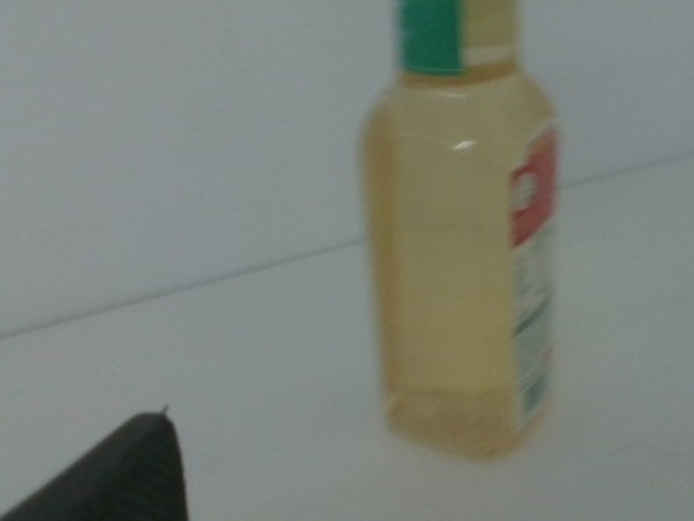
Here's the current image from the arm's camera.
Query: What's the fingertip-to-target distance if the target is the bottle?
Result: The gap is 17.2 cm.
